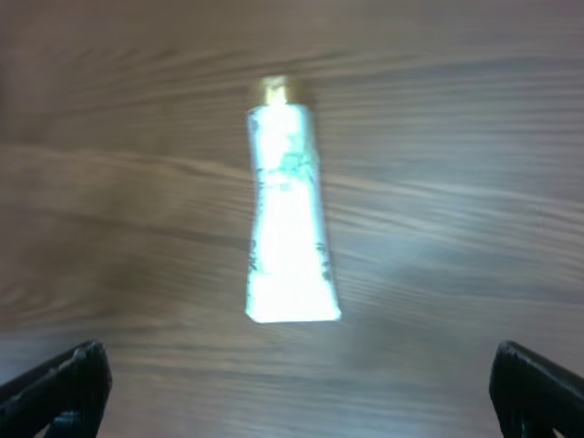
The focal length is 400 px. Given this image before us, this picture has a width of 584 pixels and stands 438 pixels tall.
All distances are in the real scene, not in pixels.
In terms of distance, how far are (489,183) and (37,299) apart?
474 mm

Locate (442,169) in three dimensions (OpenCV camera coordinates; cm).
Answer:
(13.1, -4.3, 34.1)

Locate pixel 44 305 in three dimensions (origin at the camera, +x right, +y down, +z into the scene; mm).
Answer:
(-269, 95, 431)

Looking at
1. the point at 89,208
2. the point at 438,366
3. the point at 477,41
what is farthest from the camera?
the point at 89,208

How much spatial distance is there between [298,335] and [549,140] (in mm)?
270

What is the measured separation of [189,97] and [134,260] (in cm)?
17.9

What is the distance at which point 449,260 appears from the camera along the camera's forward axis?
13.01 inches

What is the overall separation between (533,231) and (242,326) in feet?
0.868

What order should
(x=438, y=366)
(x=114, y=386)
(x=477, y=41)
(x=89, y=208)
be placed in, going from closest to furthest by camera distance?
(x=438, y=366), (x=477, y=41), (x=114, y=386), (x=89, y=208)

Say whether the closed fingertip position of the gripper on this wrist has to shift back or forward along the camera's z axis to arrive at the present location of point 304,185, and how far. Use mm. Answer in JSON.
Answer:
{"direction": "forward", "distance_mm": 250}

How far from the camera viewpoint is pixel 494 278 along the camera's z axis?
32.0 centimetres

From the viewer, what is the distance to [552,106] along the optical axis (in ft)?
1.062

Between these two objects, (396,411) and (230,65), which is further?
(230,65)

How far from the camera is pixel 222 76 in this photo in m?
0.409

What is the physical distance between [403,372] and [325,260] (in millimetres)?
114

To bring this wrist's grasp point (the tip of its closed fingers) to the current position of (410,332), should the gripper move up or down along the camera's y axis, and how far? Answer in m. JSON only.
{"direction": "down", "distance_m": 0.062}

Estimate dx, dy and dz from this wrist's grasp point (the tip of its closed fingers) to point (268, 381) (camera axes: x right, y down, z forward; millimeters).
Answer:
(-23, 113, 263)

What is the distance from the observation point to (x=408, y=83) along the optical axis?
1.173 ft

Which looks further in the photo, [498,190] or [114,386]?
[114,386]

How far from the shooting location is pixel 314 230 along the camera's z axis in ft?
1.124

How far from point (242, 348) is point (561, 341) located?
26.5cm

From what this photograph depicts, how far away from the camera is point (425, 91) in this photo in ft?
1.157

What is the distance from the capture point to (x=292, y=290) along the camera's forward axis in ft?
1.118

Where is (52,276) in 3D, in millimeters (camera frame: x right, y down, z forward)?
(-261, 63, 433)

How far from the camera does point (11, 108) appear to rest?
47.7cm

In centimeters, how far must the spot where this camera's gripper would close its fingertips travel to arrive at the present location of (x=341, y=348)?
26.5
